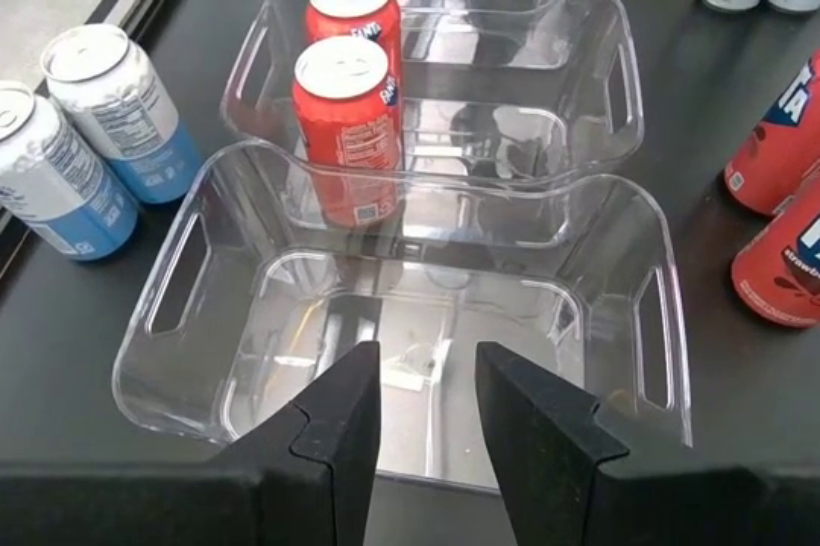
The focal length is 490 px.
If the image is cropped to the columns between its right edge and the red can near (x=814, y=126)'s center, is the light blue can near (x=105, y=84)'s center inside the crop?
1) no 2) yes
1)

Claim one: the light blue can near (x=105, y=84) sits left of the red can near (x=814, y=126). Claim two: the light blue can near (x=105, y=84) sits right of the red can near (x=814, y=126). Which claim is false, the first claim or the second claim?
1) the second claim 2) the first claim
1)

